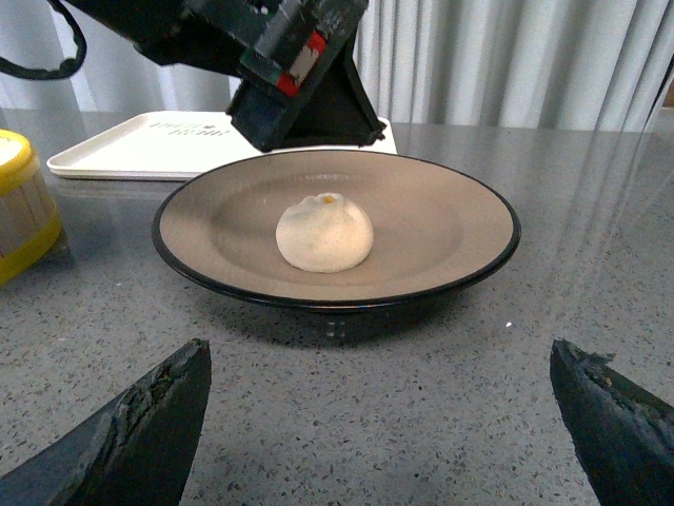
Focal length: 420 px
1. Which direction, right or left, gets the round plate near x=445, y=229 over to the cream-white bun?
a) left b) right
a) left
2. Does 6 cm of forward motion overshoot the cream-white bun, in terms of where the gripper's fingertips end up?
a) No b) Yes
a) No
